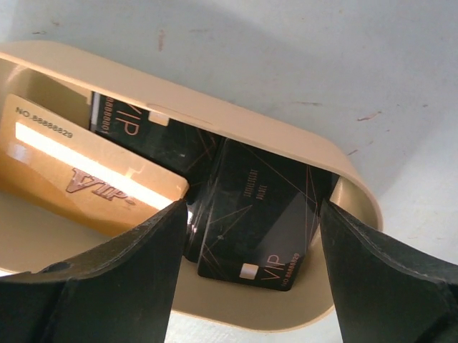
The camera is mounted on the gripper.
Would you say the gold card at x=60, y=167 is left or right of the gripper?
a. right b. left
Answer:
b. left
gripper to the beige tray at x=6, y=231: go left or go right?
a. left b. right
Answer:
a. left
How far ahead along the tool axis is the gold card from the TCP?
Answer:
13 mm
